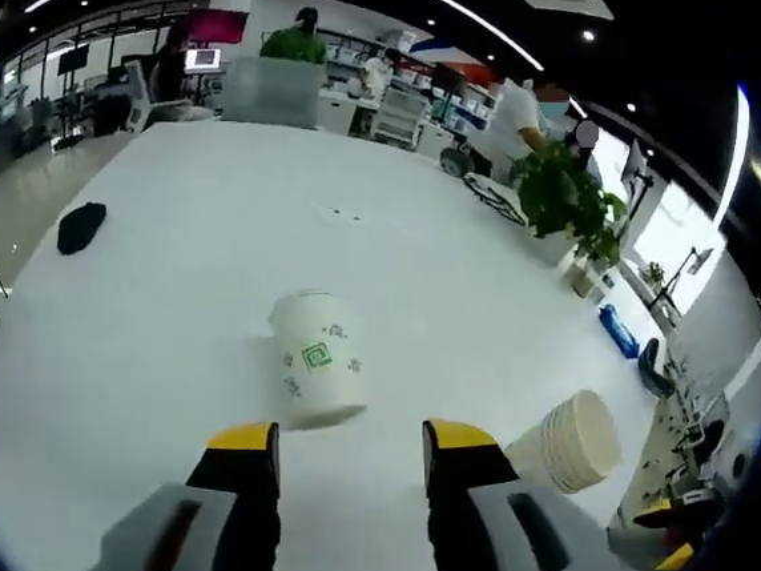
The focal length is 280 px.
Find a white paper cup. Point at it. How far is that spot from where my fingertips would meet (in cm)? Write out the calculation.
Where the fingertips would meet: pixel (345, 400), depth ≈ 12.4 cm
White paper cup: pixel (314, 329), depth ≈ 19.2 cm
Forward = object depth − fingertip depth = 19.2 − 12.4 = 6.8 cm
Right of the fingertips ≈ -2.3 cm
Down from the fingertips ≈ -2.5 cm
Straight-line distance = √(forward² + right² + down²) = √(6.8² + (-2.3)² + (-2.5)²) = 7.6 cm
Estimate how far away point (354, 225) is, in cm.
43.4
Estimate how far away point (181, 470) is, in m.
0.144
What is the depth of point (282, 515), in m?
0.146
